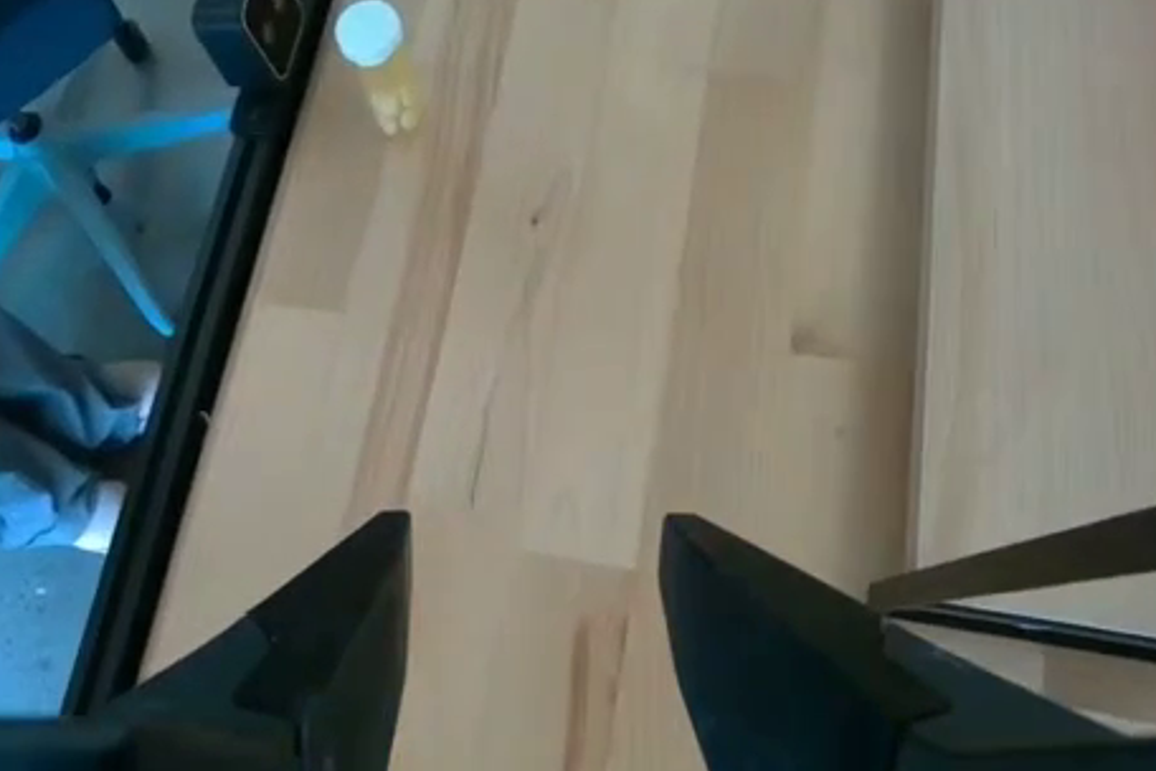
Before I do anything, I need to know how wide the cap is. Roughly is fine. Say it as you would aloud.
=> twenty-seven millimetres
